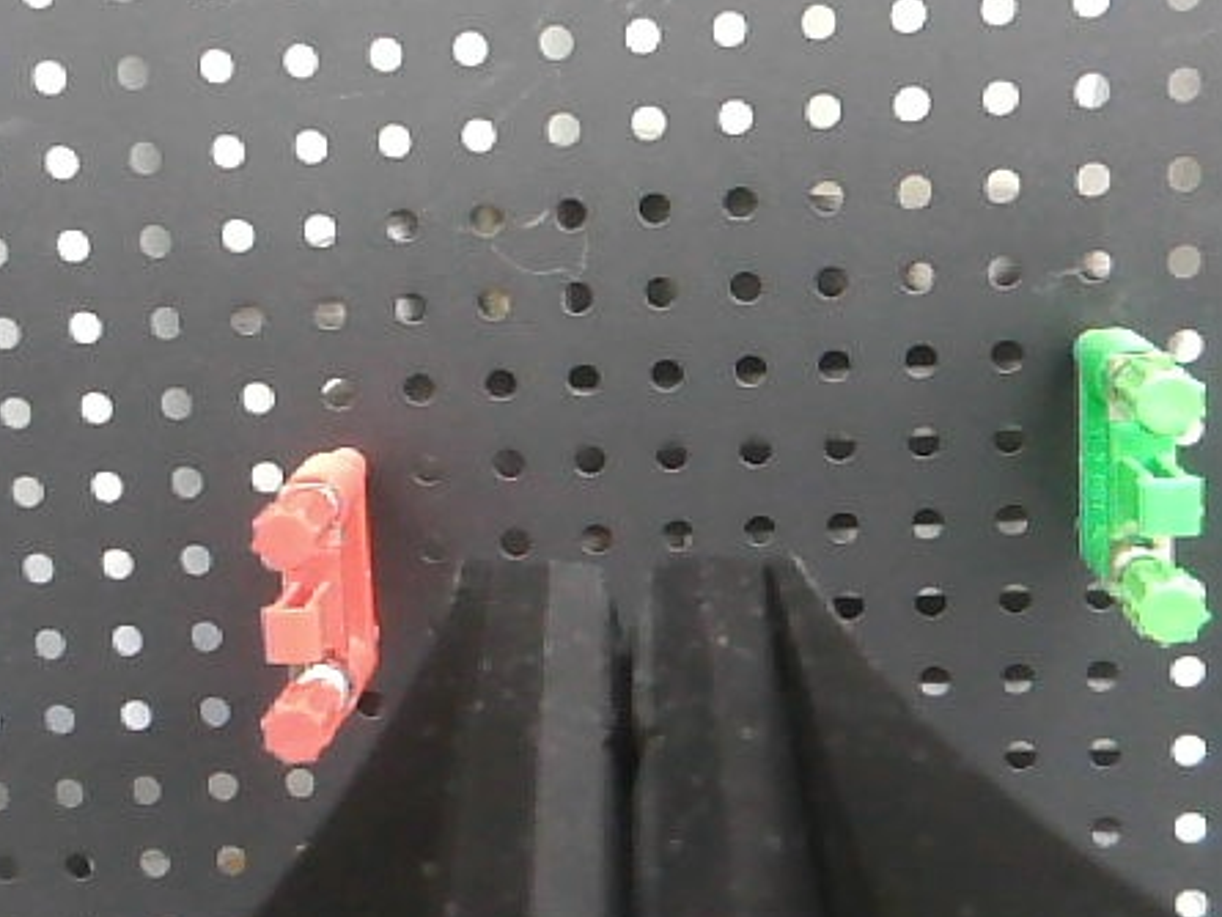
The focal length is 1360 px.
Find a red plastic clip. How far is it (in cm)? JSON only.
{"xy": [314, 610], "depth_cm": 23.6}
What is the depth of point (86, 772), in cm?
28.2
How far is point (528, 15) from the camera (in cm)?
25.5
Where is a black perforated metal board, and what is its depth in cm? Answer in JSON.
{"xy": [847, 234], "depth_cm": 25.7}
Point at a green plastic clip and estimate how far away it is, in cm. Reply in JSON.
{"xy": [1143, 487], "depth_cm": 23.1}
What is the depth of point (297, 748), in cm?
23.1
